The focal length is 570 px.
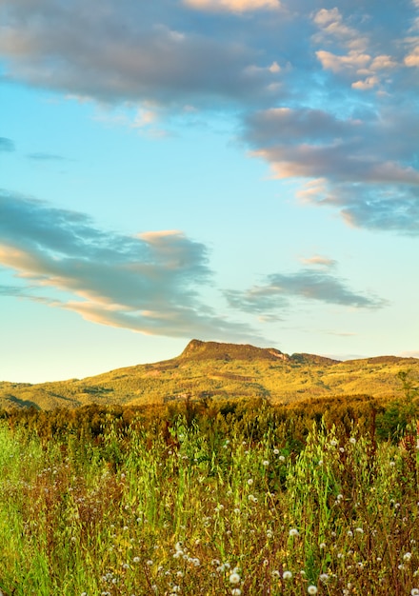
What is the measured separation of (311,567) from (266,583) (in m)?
1.00

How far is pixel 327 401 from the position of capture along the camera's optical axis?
16.5 metres

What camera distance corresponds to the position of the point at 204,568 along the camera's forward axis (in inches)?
170

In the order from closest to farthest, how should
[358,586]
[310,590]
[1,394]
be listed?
[310,590]
[358,586]
[1,394]

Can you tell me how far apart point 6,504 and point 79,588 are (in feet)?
10.3

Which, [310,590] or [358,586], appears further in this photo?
[358,586]

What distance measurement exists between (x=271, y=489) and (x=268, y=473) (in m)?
0.22

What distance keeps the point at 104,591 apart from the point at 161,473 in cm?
348

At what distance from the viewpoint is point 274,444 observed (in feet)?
29.2

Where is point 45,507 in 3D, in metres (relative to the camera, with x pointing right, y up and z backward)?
(-1.85, -2.37, -6.40)

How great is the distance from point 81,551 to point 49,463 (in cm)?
481

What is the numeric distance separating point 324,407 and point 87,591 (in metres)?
8.96

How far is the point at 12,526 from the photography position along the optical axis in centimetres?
680

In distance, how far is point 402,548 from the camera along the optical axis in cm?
456

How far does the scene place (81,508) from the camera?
6.30m

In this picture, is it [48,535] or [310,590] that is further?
[48,535]

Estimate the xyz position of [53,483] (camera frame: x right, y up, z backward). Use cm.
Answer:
(-217, -258, -790)

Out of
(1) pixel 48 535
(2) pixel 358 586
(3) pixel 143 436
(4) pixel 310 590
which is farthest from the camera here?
(3) pixel 143 436

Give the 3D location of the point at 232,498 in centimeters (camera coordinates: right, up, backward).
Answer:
(26, -222, -628)

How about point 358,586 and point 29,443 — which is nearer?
point 358,586

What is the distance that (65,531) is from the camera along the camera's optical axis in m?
5.85

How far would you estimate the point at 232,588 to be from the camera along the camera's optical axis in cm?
393

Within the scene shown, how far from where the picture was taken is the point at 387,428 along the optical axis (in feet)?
36.3
